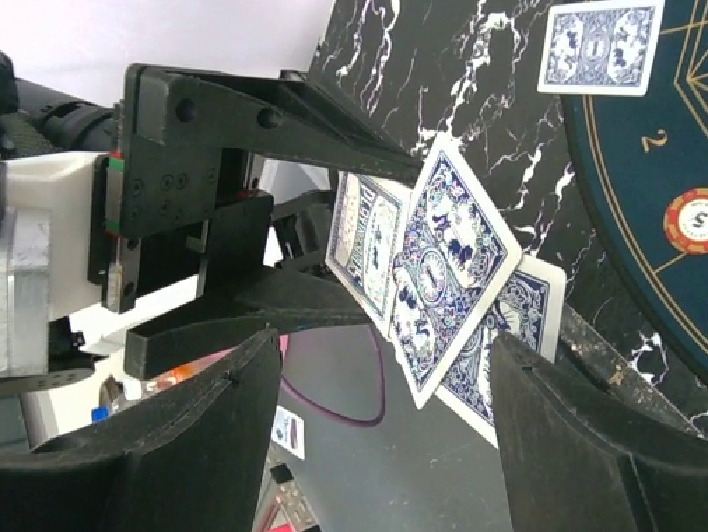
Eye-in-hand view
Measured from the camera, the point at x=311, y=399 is 77.6 centimeters away.
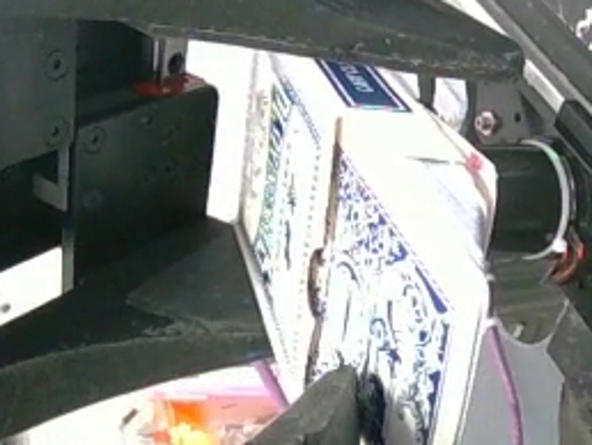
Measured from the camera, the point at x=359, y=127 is 15.1 centimeters away.
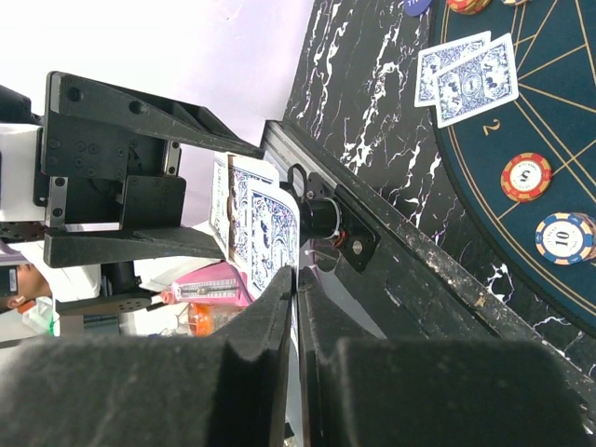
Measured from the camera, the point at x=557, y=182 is 30.6 centimeters away.
